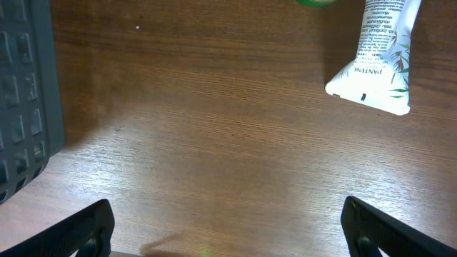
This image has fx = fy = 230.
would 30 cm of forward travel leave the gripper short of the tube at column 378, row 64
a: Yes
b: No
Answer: b
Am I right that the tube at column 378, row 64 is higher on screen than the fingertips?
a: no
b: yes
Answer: b
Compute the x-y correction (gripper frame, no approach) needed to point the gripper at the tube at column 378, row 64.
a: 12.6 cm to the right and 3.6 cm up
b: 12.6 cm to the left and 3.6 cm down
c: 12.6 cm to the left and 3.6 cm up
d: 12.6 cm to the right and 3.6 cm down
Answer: a
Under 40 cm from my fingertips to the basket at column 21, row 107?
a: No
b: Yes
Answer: b
